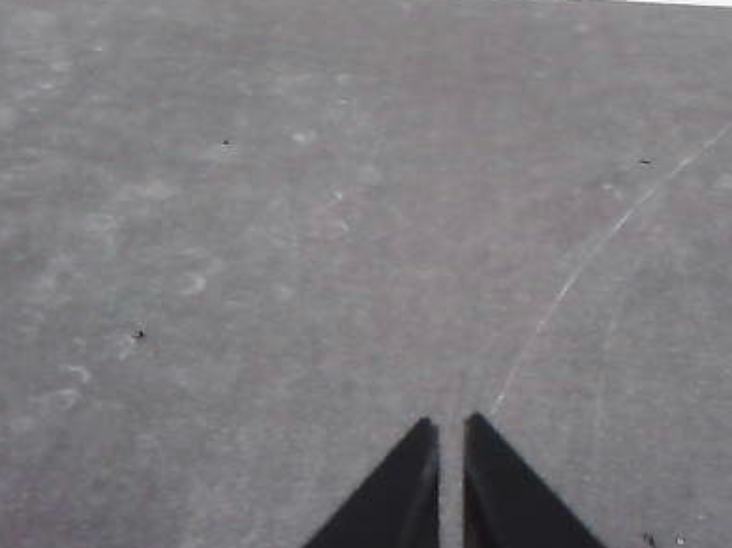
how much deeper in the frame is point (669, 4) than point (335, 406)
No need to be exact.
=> Approx. 39 cm.
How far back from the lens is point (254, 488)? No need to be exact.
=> Approx. 27 cm.
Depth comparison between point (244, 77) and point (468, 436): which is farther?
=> Point (244, 77).
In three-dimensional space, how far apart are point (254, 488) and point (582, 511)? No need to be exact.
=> Approx. 10 cm.
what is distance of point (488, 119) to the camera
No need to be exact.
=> Approx. 49 cm.
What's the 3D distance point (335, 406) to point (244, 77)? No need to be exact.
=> Approx. 29 cm.
